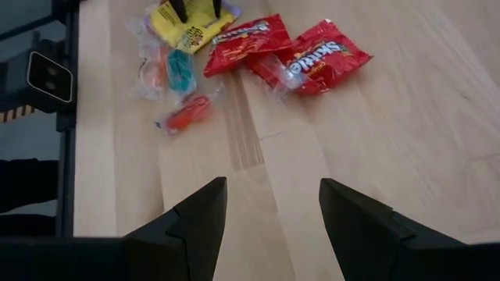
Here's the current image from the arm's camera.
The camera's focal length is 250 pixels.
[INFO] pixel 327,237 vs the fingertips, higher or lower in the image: lower
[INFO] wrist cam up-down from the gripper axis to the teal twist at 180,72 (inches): 1.3 up
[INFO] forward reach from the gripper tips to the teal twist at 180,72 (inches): 6.3
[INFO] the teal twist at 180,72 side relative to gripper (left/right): left
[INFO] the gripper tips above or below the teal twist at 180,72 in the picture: below
